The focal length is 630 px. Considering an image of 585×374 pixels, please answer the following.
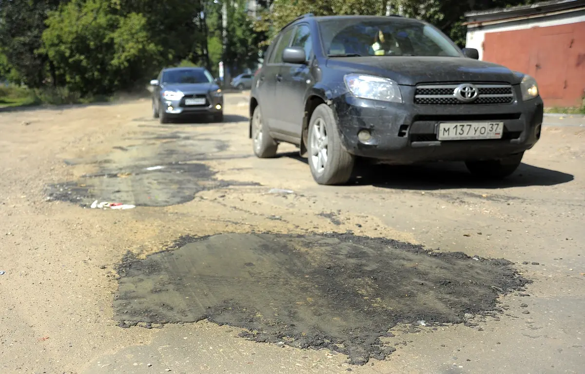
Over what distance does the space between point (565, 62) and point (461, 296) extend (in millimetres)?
17057

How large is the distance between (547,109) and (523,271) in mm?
14711

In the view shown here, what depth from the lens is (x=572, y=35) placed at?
18.2 m

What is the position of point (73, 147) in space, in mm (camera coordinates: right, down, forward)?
(-3968, -712, 11500)

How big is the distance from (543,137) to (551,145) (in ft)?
3.88

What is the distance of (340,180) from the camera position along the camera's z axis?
264 inches

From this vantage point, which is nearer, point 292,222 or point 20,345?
point 20,345

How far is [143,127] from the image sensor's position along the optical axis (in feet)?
53.2

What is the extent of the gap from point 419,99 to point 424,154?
53 cm

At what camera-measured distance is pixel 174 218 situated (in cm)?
540

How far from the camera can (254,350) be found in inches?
111

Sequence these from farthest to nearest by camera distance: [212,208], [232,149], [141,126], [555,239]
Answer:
[141,126], [232,149], [212,208], [555,239]

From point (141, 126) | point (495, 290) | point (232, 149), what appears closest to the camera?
point (495, 290)

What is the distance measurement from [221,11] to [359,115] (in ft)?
229

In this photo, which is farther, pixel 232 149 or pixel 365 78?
pixel 232 149

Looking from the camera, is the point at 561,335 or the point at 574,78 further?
the point at 574,78

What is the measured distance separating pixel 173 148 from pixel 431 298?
819 centimetres

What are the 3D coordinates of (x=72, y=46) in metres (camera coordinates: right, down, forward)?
(-13.45, -8.61, 38.81)

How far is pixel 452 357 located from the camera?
272cm

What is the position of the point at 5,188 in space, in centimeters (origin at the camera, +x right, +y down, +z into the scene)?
(-321, 2, 708)

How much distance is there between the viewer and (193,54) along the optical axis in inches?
2074

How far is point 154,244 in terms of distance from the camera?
15.0 ft

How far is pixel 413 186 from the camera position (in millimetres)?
6699
